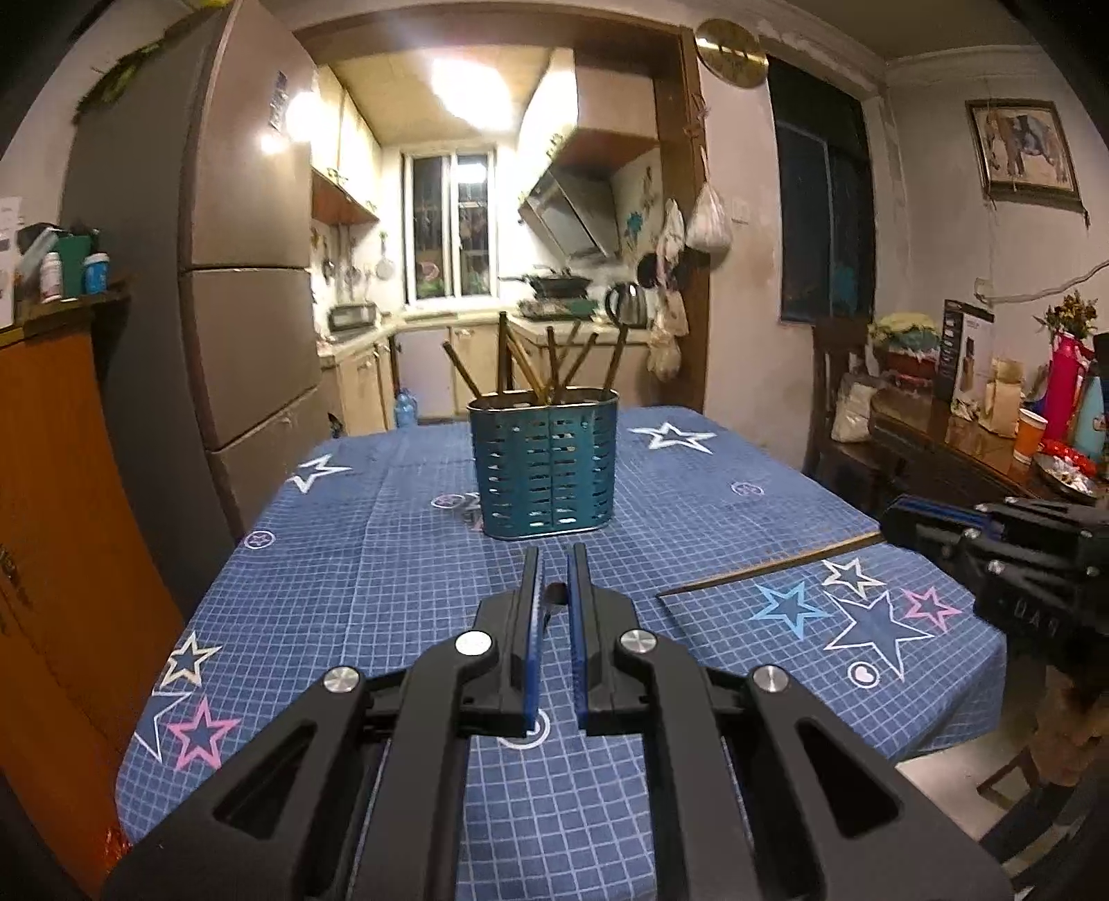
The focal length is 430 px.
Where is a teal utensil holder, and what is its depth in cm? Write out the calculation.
Pixel: (545, 464)
Opposite edges: (476, 469), (615, 454)
Apparent span = √((615 − 476)² + (469 − 454)²) = 140 px
Physical span ≈ 14.6 cm
Distance from the camera = focal length × physical span / apparent span = 430 × 14.6 / 140 = 44.8 cm
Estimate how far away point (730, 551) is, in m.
0.41
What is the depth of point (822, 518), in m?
0.45
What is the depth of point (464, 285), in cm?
335.7
